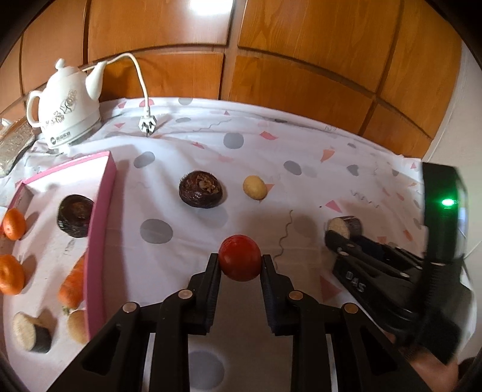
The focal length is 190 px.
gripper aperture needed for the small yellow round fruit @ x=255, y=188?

1.2 inches

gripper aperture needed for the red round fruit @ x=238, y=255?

1.0 inches

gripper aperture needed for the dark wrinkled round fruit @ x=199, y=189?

1.7 inches

